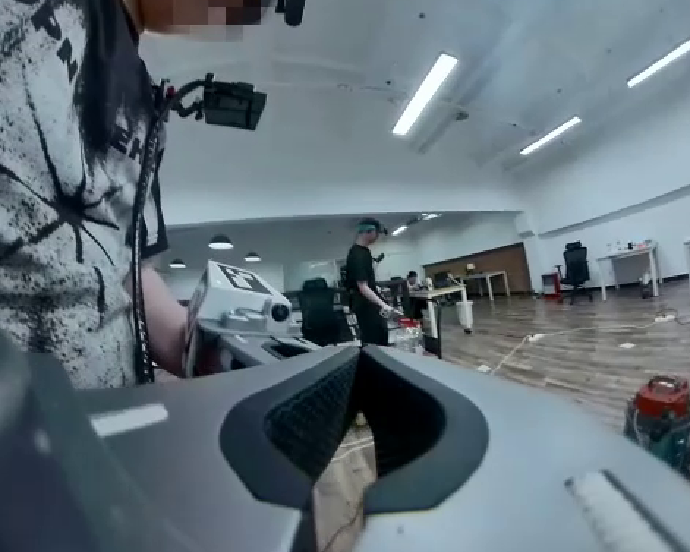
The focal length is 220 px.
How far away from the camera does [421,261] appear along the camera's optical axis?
528.3cm

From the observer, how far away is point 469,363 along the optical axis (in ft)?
6.837

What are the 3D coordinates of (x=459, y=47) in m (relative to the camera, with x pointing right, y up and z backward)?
(1.306, 2.600, -1.548)

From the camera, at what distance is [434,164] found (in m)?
3.675

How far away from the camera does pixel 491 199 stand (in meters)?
3.915

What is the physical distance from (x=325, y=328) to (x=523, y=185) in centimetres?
528.9

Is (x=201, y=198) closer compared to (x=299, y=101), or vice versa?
(x=299, y=101)

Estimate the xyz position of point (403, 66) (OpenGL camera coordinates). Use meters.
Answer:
(0.692, 2.538, -1.932)

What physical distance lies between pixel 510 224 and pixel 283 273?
5.621m

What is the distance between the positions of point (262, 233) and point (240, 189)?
1.907m

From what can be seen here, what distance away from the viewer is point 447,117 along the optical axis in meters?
2.601

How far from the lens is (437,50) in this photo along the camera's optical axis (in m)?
1.644

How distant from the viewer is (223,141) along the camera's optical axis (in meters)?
2.809

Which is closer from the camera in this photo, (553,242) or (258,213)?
(258,213)

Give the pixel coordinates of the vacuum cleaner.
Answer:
(667,416)

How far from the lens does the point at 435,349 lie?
1.572 metres

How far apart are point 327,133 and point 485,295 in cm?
561.2

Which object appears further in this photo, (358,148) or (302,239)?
(302,239)
